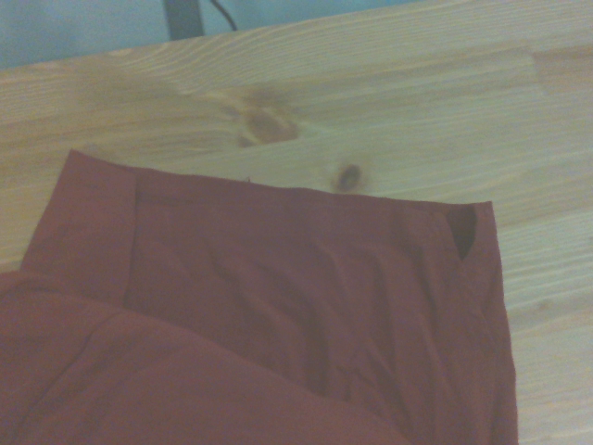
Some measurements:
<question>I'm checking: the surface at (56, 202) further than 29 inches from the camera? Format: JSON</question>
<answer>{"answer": false}</answer>
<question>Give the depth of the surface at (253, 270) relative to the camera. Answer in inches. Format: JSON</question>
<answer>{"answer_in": 11.9}</answer>
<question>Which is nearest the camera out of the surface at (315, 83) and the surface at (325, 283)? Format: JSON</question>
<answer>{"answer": "surface at (325, 283)"}</answer>
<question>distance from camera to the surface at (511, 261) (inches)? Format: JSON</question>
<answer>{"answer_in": 12.2}</answer>
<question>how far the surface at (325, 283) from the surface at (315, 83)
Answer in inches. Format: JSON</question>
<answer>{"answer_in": 5.2}</answer>
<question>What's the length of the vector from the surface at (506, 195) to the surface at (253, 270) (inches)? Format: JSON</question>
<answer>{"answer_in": 6.0}</answer>
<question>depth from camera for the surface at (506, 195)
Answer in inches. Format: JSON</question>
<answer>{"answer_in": 12.8}</answer>
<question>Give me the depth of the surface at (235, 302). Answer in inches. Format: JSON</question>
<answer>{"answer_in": 11.6}</answer>
